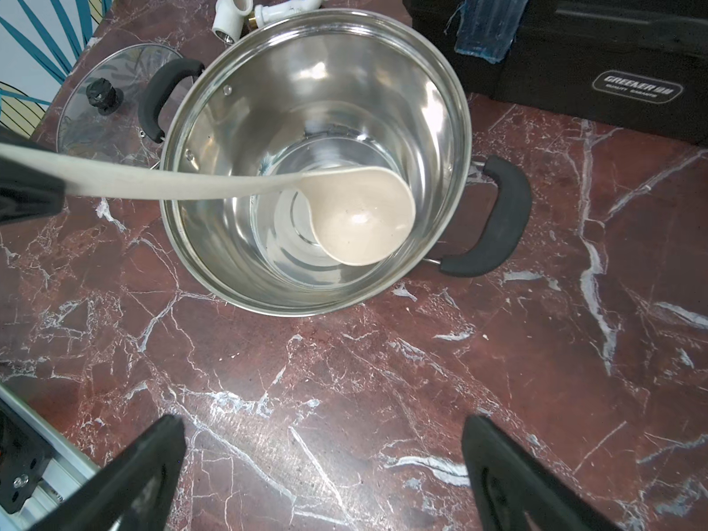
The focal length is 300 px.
I want to know how far the spot at (523, 455) is from the spot at (496, 345). Use inches. Number only.
9.6
I want to know how far the spot at (165, 434) is from the spot at (535, 120). Use inches. Number only.
16.4
I want to know how far the spot at (512, 135) is from the spot at (519, 229). Use inches. Number only.
7.8
I want to know how far the spot at (512, 135) is from the camera. Use inches. Number only.
13.8
How much further from the camera does the spot at (665, 436) appear to be than the spot at (519, 229)? Use inches. Number only.
3.0
How much distance separates the camera from the spot at (165, 434)? Use inches. Number only.
3.2
Is the spot at (496, 345) set back farther from the camera than the spot at (523, 455)?
Yes
